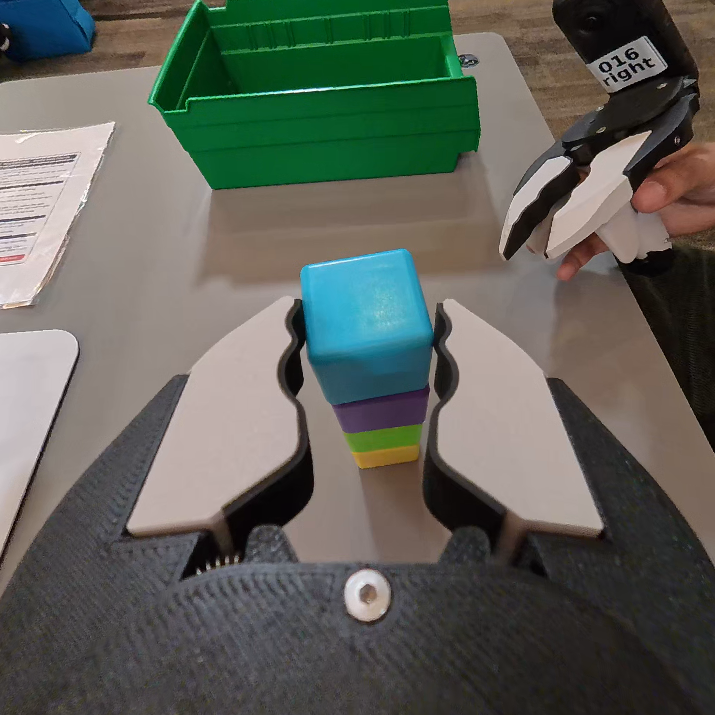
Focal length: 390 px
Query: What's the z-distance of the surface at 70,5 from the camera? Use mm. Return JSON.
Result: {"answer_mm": 1980}
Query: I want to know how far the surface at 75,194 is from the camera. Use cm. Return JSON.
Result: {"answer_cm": 44.0}
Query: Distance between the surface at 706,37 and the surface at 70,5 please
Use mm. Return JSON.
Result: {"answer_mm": 3196}
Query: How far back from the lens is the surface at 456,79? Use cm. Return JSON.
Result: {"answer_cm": 30.3}
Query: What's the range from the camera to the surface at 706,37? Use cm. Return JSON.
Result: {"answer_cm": 167.0}
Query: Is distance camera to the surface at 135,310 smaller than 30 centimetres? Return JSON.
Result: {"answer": false}
